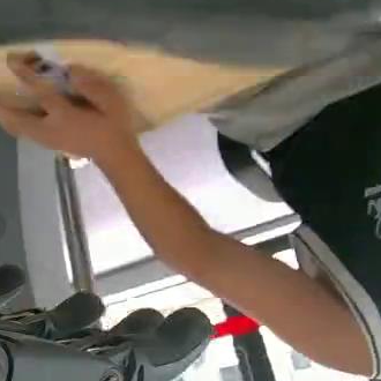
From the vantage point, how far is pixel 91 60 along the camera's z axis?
0.485 meters

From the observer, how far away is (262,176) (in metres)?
1.008

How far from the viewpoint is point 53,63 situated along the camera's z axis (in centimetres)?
46.9

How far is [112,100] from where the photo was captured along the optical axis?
511 mm

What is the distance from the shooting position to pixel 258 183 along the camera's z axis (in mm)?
1022
